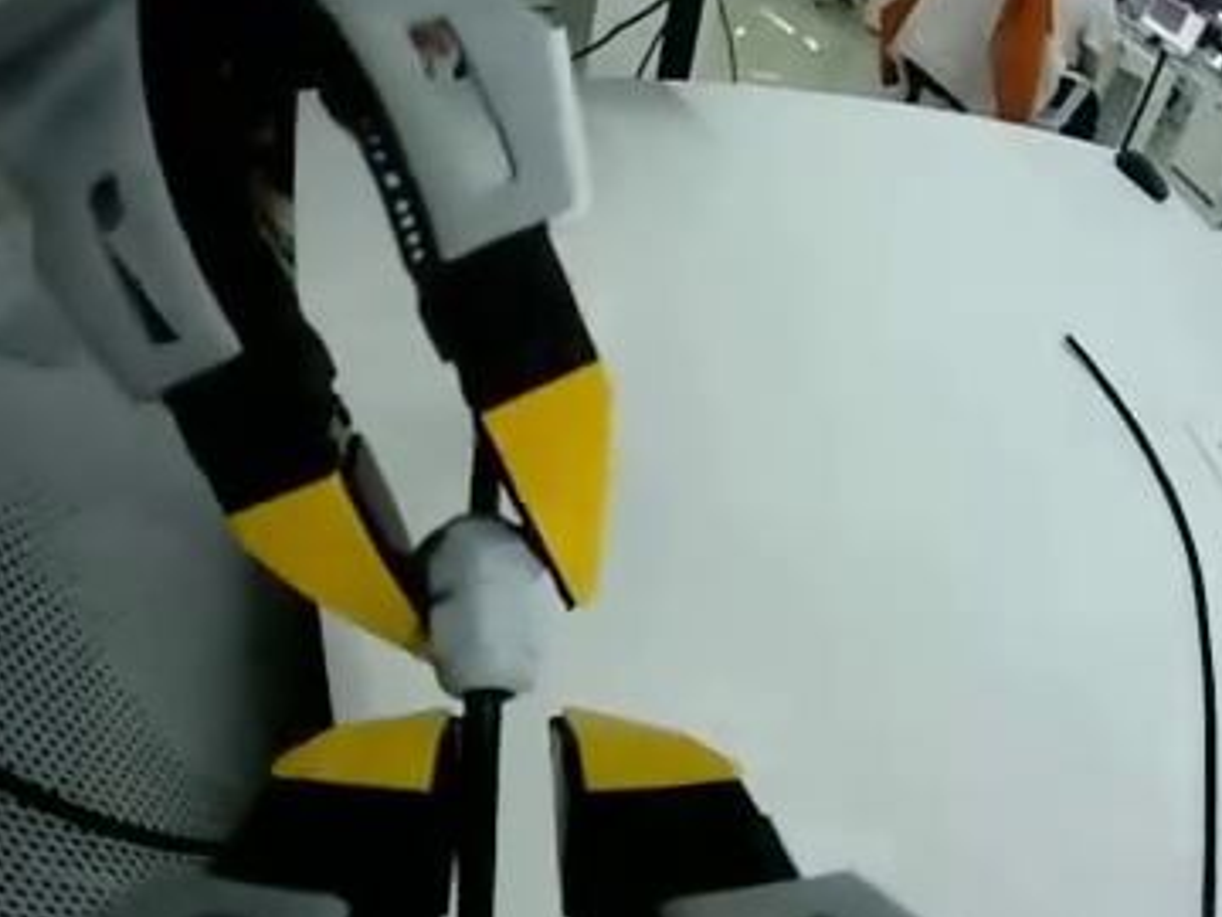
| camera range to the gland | 11.8cm |
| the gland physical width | 2.4cm |
